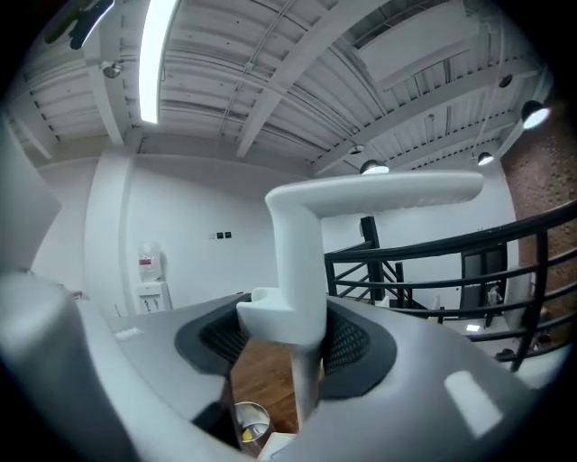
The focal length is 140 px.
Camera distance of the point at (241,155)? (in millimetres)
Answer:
about 2157 mm
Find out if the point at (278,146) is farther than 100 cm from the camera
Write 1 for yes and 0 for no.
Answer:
1
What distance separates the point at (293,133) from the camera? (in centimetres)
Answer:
about 218.1 cm
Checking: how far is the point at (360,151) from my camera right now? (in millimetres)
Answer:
about 1960 mm
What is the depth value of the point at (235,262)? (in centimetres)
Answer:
about 195.8 cm
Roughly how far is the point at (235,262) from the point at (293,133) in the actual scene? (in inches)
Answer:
about 94.9 in
